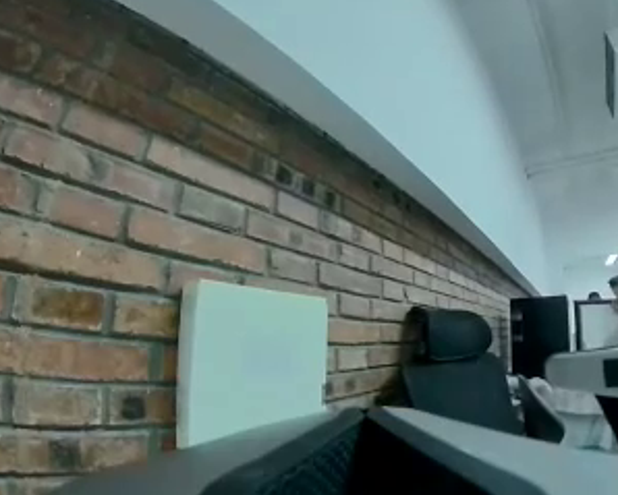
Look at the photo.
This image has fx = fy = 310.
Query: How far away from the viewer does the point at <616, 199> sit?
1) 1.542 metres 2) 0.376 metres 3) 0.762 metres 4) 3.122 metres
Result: 4
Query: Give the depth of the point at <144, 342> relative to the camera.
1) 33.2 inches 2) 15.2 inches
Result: 2
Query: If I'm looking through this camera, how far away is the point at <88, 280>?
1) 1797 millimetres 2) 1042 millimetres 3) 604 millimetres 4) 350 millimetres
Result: 4
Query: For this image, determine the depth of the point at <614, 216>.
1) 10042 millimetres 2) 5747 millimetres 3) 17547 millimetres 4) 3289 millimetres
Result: 4
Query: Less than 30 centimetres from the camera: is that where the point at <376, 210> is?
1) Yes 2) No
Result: 2
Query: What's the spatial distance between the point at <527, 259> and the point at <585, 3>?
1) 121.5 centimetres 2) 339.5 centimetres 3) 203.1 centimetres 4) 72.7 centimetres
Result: 3
